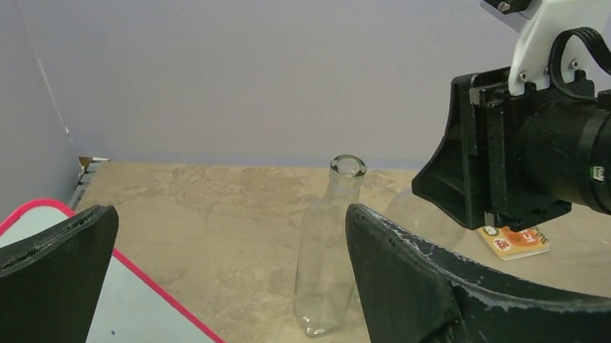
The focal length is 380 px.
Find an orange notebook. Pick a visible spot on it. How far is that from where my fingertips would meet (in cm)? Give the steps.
Where the fingertips would meet: at (229, 213), depth ≈ 14.8 cm
Orange notebook: at (511, 244), depth ≈ 54.6 cm
Ahead = object depth − fingertip depth = 54.6 − 14.8 = 39.8 cm
Right of the fingertips ≈ 38.7 cm
Down from the fingertips ≈ 11.4 cm
Straight-line distance = √(ahead² + right² + down²) = √(39.8² + 38.7² + 11.4²) = 56.7 cm
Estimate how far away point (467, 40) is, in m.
0.53
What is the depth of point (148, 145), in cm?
70.2
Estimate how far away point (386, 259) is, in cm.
10.4
